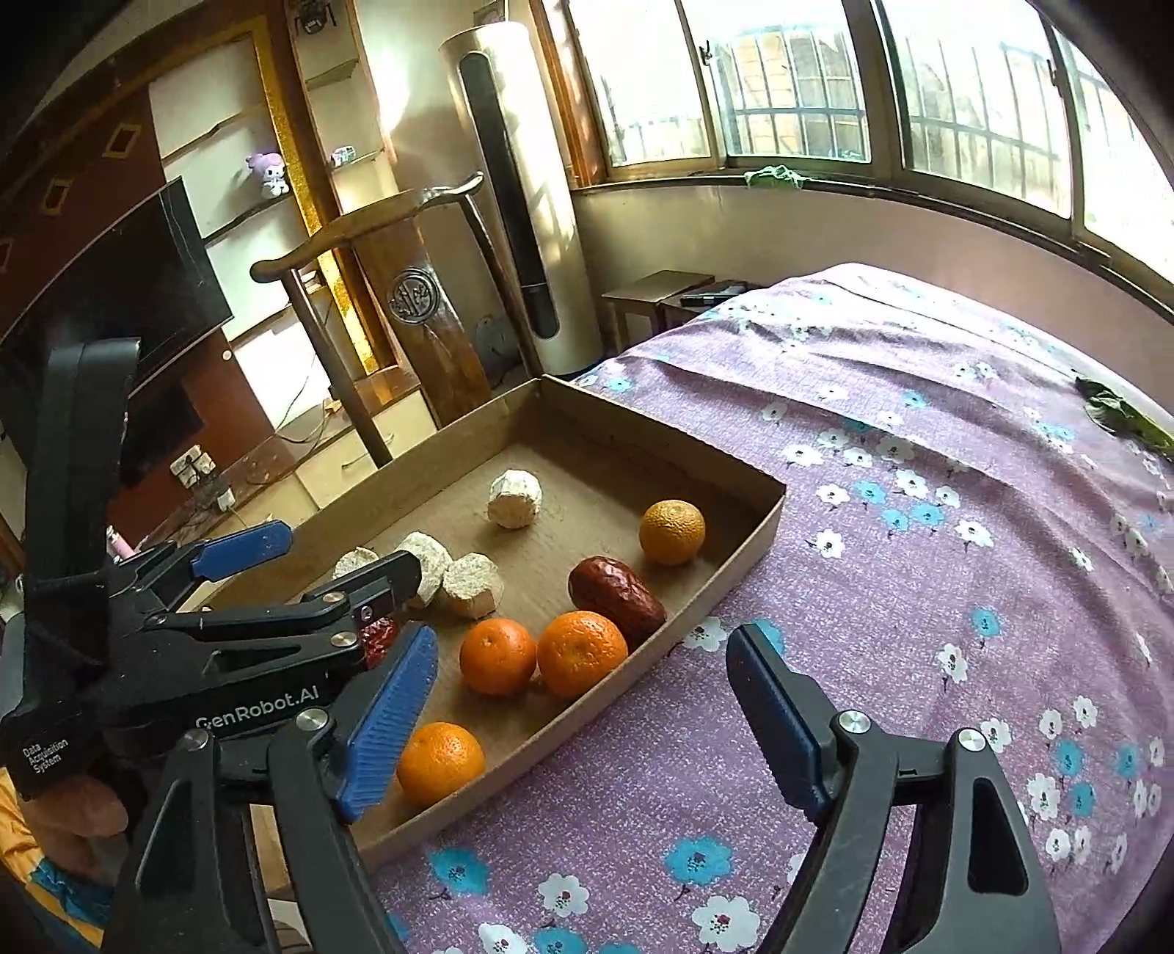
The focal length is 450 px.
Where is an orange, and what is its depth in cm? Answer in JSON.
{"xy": [580, 647], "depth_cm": 16.8}
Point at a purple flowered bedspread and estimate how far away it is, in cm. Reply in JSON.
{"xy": [963, 561], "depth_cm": 18.1}
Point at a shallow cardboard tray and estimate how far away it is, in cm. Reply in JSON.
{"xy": [601, 461], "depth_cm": 29.2}
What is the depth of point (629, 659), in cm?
15.4
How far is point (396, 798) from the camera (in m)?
0.153
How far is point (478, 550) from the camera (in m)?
0.254
